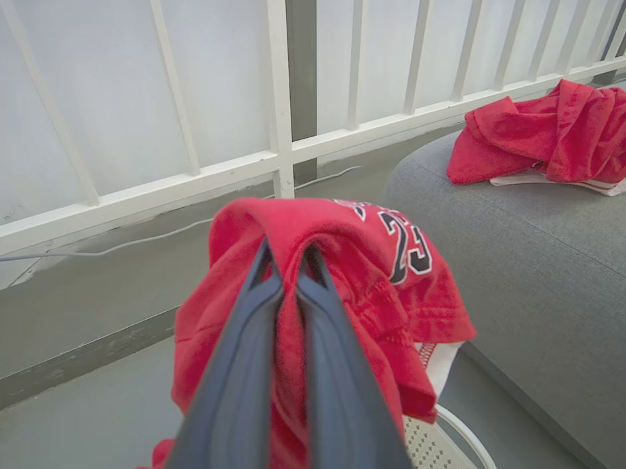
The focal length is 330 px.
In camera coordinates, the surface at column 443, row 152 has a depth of 55 centimeters.
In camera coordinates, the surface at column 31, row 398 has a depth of 53 centimeters.
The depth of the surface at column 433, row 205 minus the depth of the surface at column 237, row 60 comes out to -28 centimeters.
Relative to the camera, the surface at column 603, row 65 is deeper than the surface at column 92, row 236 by 56 centimeters.
